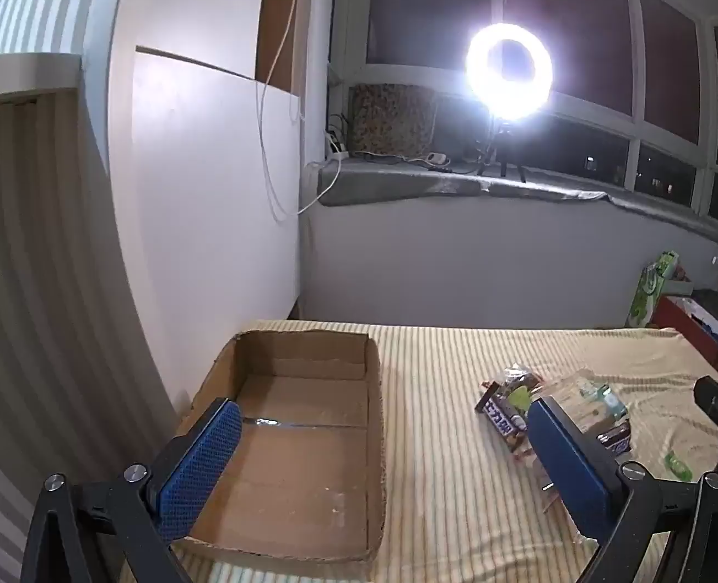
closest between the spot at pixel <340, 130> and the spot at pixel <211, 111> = The spot at pixel <211, 111>.
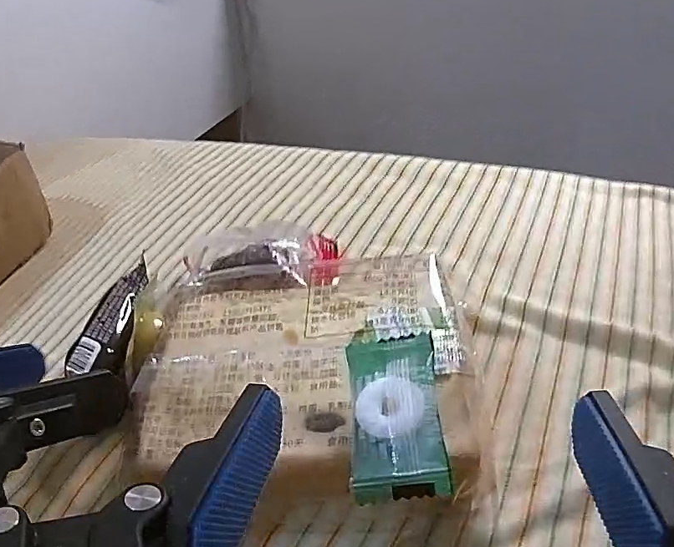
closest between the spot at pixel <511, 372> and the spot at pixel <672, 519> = The spot at pixel <672, 519>.
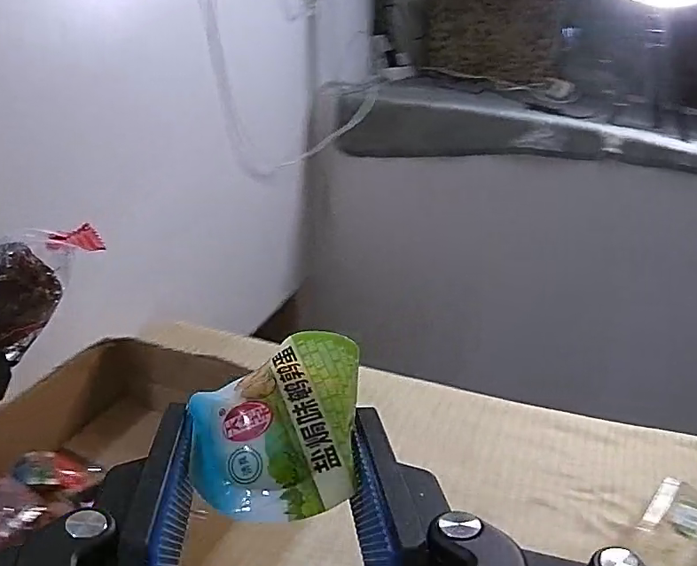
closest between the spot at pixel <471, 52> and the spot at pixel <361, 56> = The spot at pixel <361, 56>.
